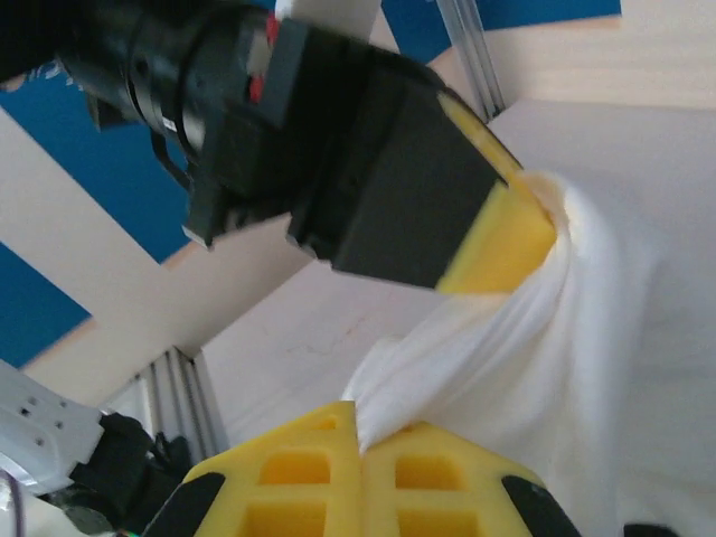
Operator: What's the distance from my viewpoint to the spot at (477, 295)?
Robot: 4.8 inches
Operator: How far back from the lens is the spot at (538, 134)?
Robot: 26.4 inches
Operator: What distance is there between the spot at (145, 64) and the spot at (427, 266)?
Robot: 4.6 inches
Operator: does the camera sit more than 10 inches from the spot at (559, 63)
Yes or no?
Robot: yes
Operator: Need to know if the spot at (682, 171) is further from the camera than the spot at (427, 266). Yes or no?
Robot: yes
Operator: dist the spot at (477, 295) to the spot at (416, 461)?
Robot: 2.4 inches
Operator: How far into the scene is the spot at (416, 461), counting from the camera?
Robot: 2.8 inches
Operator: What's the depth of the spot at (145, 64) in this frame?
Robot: 5.8 inches
